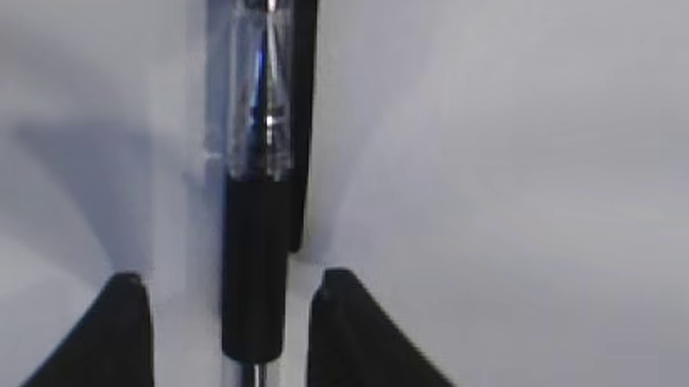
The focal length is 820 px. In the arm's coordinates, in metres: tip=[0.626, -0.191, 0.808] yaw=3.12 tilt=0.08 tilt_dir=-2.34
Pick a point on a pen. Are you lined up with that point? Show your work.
Pen: at (262, 89)
Going straight down, the gripper lands at: (223, 270)
Error right in the picture ≈ 0.005 m
Error up in the picture ≈ 0.028 m
Picture right, in the arm's axes = (cos(yaw), sin(yaw)) = (cos(3.12), sin(3.12)) = (-1.000, 0.022)
Picture up, in the arm's axes = (-sin(yaw), cos(yaw)) = (-0.022, -1.000)
Move = error right × picture right + error up × picture up = 0.005 × (-1.000, 0.022) + 0.028 × (-0.022, -1.000) = (-0.006, -0.028) m
Goal = tip + move = (0.626, -0.191) + (-0.006, -0.028) = (0.620, -0.219) m
Distance to move = √((-0.006)² + (-0.028)²) = 0.029 m
Lined up (within 0.02 m)? 0.029 ≥ 0.02, so no
